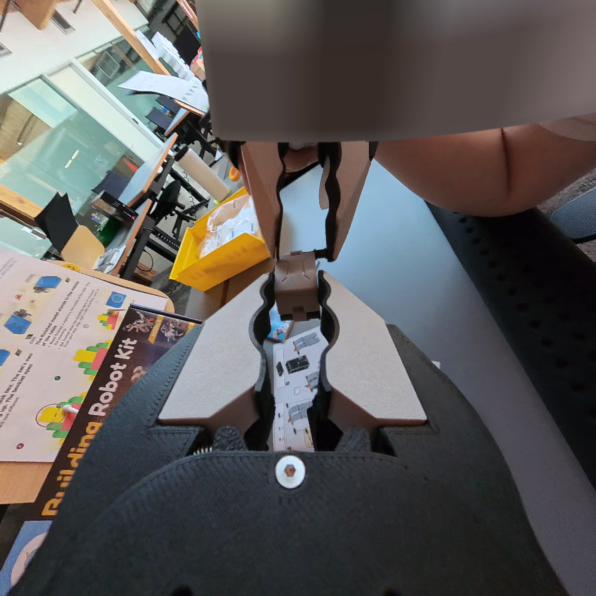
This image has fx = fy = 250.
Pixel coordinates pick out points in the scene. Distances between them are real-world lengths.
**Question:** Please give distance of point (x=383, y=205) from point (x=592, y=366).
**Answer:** 37.7 centimeters.

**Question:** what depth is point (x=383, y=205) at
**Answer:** 49.3 centimeters.

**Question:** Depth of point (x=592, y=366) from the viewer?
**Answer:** 22.2 centimeters.

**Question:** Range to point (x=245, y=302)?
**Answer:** 10.7 centimeters.

